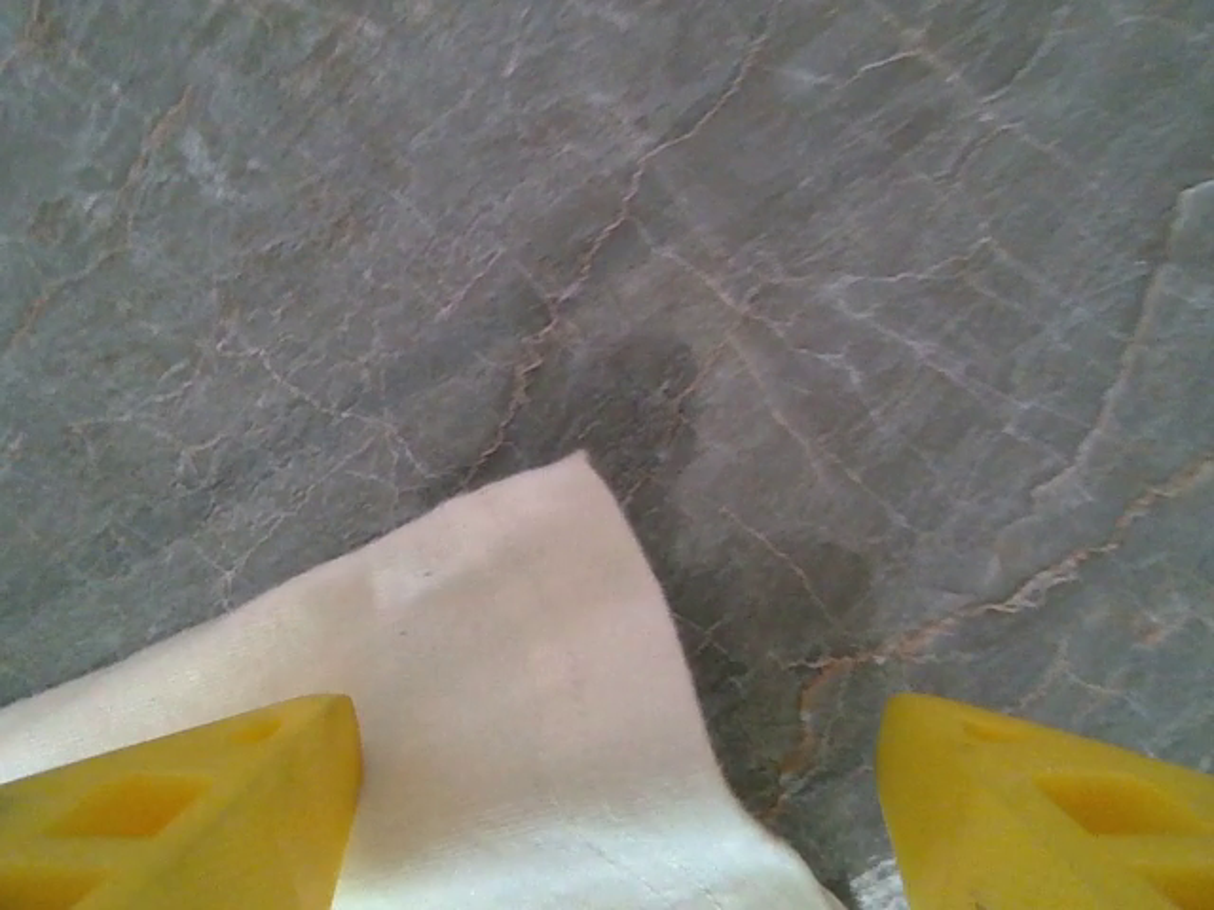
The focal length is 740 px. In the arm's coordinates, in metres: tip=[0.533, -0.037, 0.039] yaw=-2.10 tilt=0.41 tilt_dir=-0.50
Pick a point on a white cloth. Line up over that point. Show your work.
White cloth: pixel (499, 639)
Spot straight below the gripper: (618, 705)
Error right in the picture ≈ -0.017 m
Error up in the picture ≈ 0.009 m
Picture right, in the arm's axes = (cos(yaw), sin(yaw)) = (cos(-2.10), sin(-2.10)) = (-0.505, -0.863)
Picture up, in the arm's axes = (-sin(yaw), cos(yaw)) = (0.863, -0.505)
Move = error right × picture right + error up × picture up = -0.017 × (-0.505, -0.863) + 0.009 × (0.863, -0.505) = (0.016, 0.010) m
New position = tip + move = (0.533, -0.037) + (0.016, 0.010) = (0.549, -0.027) m
Length of the move = √(0.016² + 0.010²) = 0.019 m
Lined up before moving (within 0.02 m)? 0.019 < 0.02, so yes
